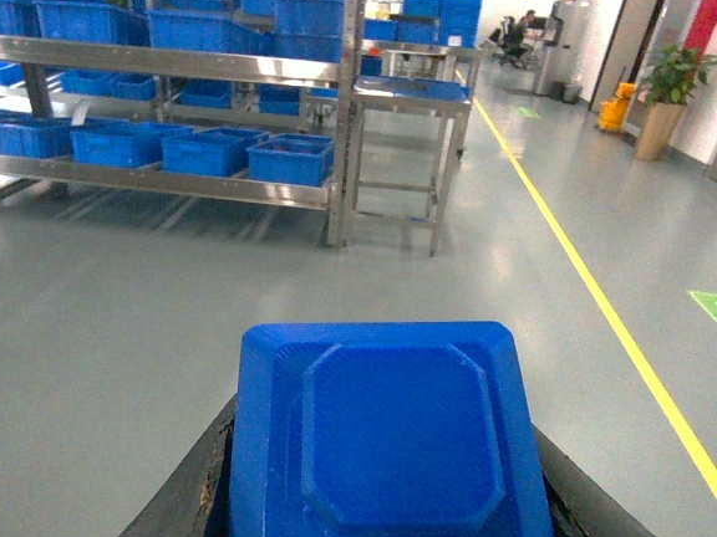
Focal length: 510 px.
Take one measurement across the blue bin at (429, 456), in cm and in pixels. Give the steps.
Real span ≈ 4.4 cm
Opposite edges: (232, 456), (537, 456)
Span in pixels = 537 - 232 = 305 px
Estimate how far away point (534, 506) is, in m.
0.070
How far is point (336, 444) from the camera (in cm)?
6.6
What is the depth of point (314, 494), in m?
0.063
